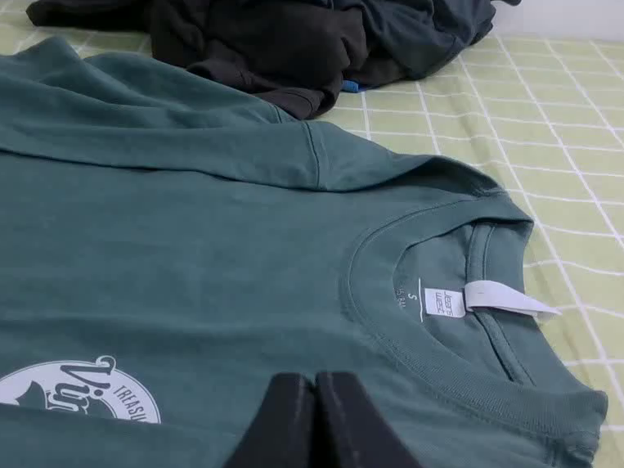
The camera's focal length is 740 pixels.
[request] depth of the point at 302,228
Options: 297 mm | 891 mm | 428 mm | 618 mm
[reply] 428 mm
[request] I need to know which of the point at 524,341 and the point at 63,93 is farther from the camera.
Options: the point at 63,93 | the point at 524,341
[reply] the point at 63,93
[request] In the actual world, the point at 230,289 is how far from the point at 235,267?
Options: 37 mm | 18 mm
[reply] 18 mm
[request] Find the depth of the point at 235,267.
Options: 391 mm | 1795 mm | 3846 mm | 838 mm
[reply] 391 mm
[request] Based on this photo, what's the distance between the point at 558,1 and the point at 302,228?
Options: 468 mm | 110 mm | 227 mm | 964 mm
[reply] 468 mm
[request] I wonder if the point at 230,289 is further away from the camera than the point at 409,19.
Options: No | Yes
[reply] No
